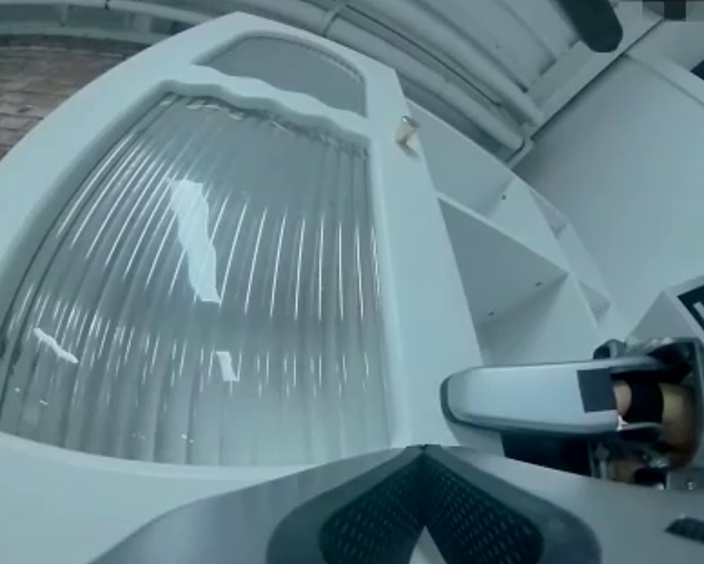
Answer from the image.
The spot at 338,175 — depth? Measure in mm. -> 202
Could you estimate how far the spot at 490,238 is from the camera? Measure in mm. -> 354
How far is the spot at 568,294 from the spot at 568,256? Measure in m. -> 0.347
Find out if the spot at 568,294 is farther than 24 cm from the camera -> yes
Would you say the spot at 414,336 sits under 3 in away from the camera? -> no
